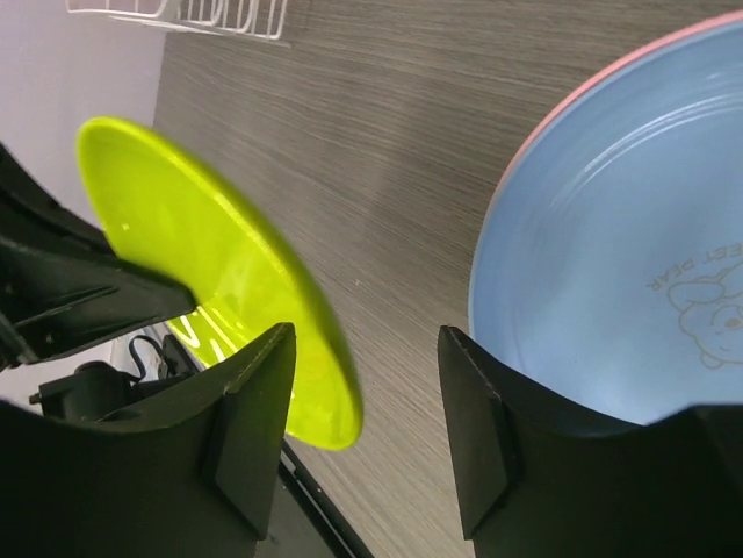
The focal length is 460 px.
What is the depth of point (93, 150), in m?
0.16
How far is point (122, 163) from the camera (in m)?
0.16
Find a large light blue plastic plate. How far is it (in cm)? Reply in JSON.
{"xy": [607, 284], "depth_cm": 20.0}
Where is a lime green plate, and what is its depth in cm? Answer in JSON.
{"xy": [171, 215], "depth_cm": 18.3}
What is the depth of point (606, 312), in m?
0.20
